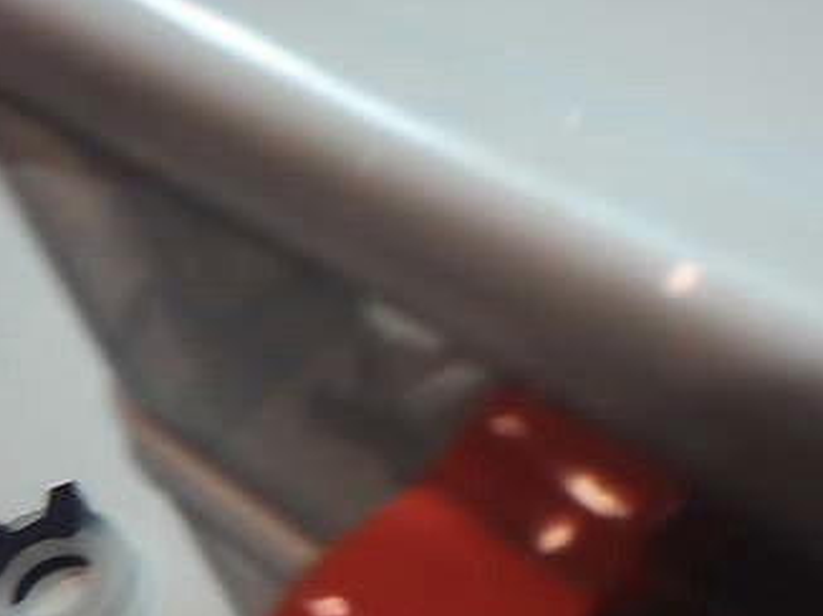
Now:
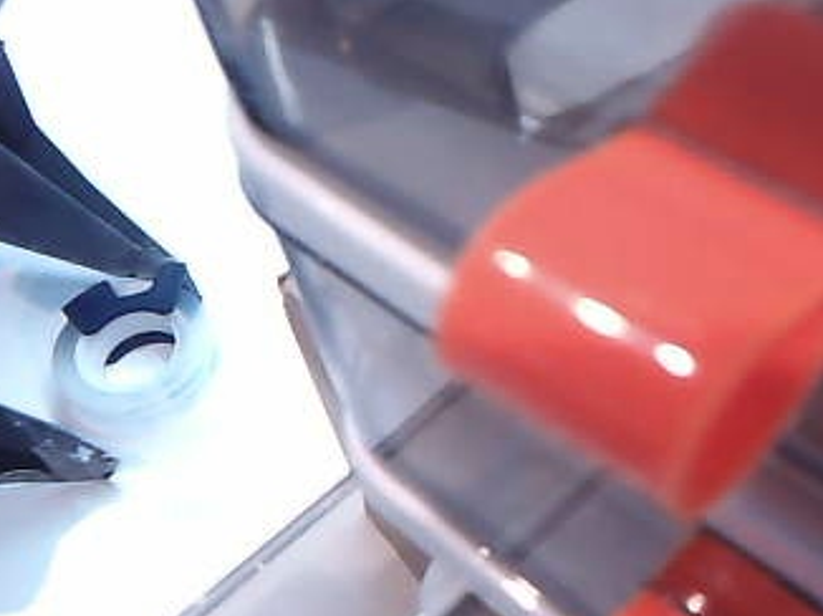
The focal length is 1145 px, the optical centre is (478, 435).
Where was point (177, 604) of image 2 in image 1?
out of view
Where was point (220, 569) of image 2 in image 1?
out of view
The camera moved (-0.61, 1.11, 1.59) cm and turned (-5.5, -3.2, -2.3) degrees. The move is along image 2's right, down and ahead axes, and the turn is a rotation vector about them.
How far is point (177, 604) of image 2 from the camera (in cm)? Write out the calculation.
Match in image 1: out of view, so can't triangulate
Depth ≈ 30.0 cm
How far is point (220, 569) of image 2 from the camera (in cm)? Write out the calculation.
Match in image 1: out of view, so can't triangulate
Depth ≈ 30.5 cm
